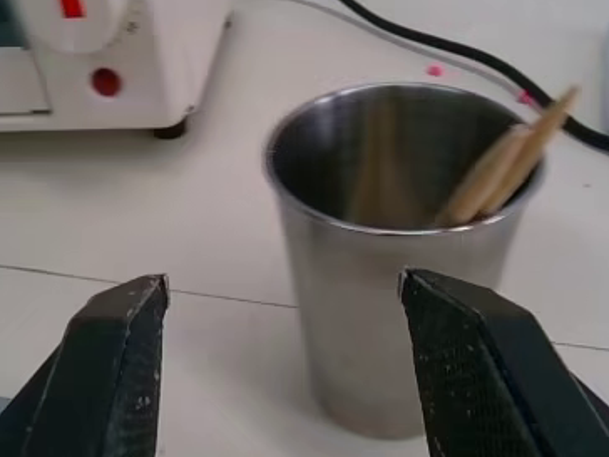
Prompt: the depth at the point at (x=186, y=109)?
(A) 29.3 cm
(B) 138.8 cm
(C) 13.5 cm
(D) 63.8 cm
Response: (A)

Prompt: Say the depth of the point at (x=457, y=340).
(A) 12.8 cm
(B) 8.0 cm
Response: (B)

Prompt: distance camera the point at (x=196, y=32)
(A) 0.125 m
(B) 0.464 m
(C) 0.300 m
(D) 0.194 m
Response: (C)

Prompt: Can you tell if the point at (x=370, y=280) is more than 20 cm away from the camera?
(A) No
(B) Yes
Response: (A)

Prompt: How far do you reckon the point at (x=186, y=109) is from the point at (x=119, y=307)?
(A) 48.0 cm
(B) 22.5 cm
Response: (B)

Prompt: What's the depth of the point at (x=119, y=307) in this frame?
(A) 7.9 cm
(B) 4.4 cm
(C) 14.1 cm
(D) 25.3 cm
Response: (A)

